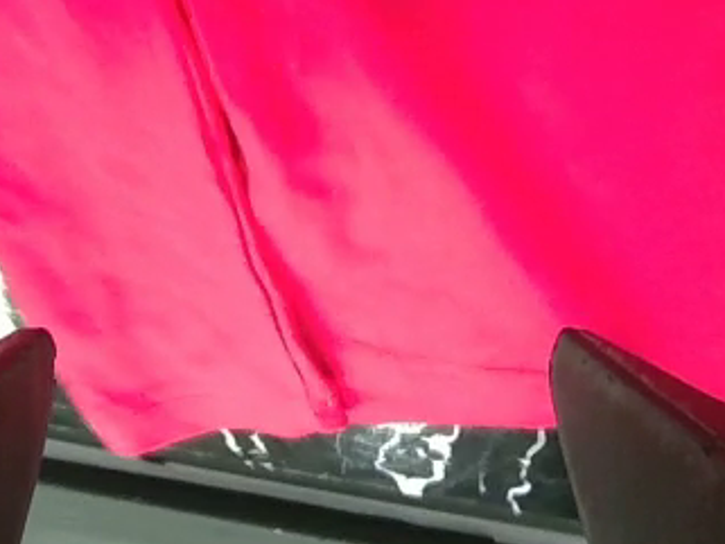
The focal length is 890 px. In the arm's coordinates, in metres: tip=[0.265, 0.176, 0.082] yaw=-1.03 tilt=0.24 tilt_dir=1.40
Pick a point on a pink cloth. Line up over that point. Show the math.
Pink cloth: pixel (348, 39)
Where the gripper would land: (357, 122)
Offset right in the image ≈ -0.002 m
Offset up in the image ≈ 0.022 m
Image right, in the arm's axes = (cos(yaw), sin(yaw)) = (cos(-1.03), sin(-1.03)) = (0.515, -0.857)
Image up, in the arm's axes = (-sin(yaw), cos(yaw)) = (0.857, 0.515)
Move = offset right × image right + offset up × image up = -0.002 × (0.515, -0.857) + 0.022 × (0.857, 0.515) = (0.018, 0.013) m
Target = tip + move = (0.265, 0.176) + (0.018, 0.013) = (0.283, 0.189) m
Length of the move = √(0.018² + 0.013²) = 0.022 m
Lined up already (within 0.02 m)? 0.022 ≥ 0.02, so no
